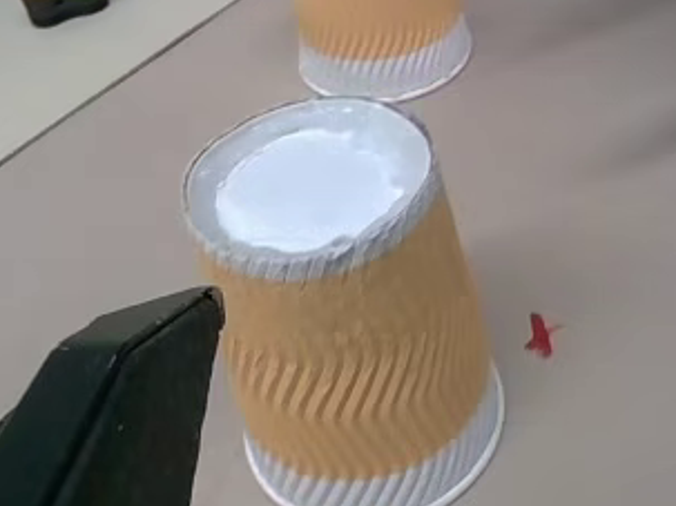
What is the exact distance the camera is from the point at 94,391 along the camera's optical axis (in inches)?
2.95

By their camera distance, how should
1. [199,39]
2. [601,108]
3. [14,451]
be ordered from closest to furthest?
1. [14,451]
2. [601,108]
3. [199,39]

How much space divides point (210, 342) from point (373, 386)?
8.9cm

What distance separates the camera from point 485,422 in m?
0.220

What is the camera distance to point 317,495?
0.215 metres

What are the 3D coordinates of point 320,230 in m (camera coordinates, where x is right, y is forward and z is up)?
(-0.003, 0.175, 0.004)

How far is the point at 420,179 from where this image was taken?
0.586 feet

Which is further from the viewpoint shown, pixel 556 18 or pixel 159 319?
pixel 556 18

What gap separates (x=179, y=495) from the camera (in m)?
0.090

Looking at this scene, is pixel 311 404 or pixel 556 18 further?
pixel 556 18

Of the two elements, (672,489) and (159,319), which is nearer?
(159,319)

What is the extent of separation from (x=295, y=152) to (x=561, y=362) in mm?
100

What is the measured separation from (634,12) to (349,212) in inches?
9.18

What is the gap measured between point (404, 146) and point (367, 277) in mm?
31

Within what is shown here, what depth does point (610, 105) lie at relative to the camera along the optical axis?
1.034ft

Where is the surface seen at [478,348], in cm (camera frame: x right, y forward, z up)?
(3.4, 21.0, -2.3)

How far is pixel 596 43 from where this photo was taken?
1.127ft

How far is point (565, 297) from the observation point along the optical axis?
0.256 meters

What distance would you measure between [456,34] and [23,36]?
211 millimetres

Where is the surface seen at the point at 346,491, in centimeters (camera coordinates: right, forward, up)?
(0.2, 21.0, -5.7)

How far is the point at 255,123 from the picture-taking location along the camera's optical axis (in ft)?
0.662

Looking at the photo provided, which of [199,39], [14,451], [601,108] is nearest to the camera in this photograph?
[14,451]

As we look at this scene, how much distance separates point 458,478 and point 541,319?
0.058m
